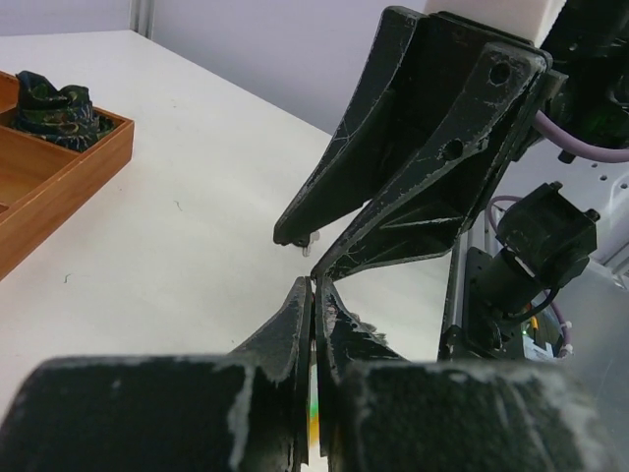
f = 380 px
Of the point at (211, 29) and the point at (320, 339), which has the smaller depth?
[A] the point at (211, 29) [B] the point at (320, 339)
[B] the point at (320, 339)
the depth at the point at (227, 267)?
[A] 36.3 cm [B] 79.3 cm
[A] 36.3 cm
how far is it the point at (295, 296) to the point at (227, 267)
[A] 25.7 cm [B] 39.1 cm
[A] 25.7 cm
So how far away from us is the point at (87, 371) in this picture?
[A] 1.6 cm [B] 3.3 cm
[B] 3.3 cm
Please tell me the depth of the point at (295, 296) as seen from the camera.
[A] 7.8 cm [B] 11.9 cm [C] 5.1 cm
[B] 11.9 cm
